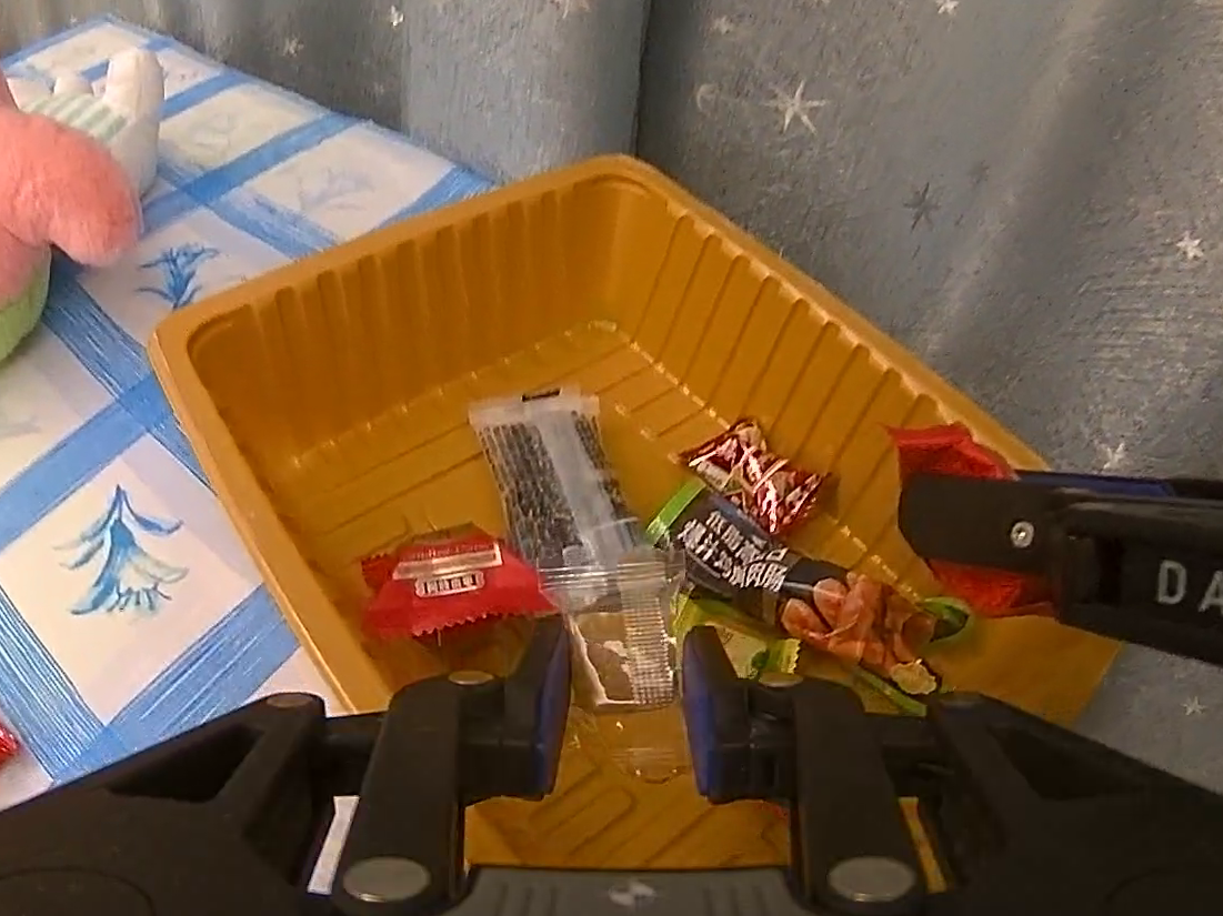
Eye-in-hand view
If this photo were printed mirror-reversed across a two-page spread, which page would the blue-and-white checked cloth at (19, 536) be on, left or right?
right
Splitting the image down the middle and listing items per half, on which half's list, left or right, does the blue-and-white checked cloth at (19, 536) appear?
left
